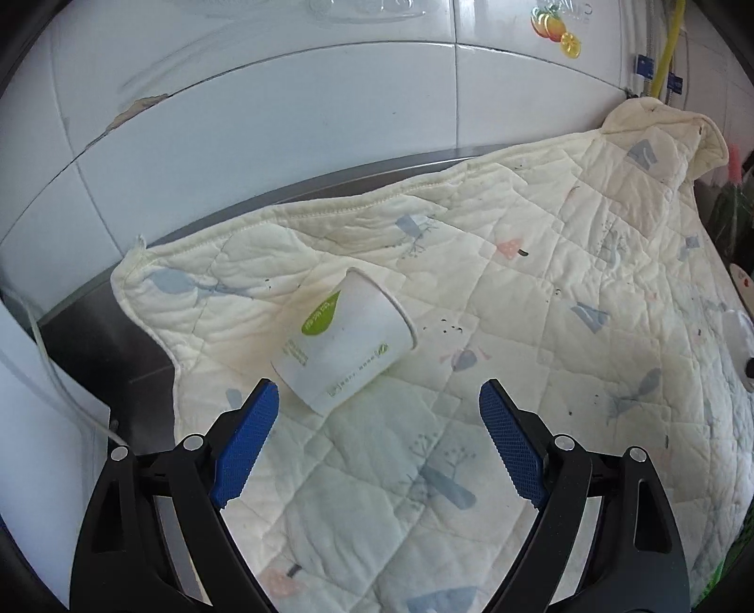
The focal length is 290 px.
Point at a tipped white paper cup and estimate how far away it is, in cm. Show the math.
Location: (344, 349)
Edge pixels: (300, 399), (391, 297)
Size in the image = sqrt((391 - 300)^2 + (399 - 297)^2) = 137 px
True size: about 8.3 cm
Depth = focal length * true size / size in the image = 290 * 8.3 / 137 = 17.6 cm
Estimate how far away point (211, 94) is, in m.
0.14
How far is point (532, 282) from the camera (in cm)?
25.6
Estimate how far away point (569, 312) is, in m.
0.24
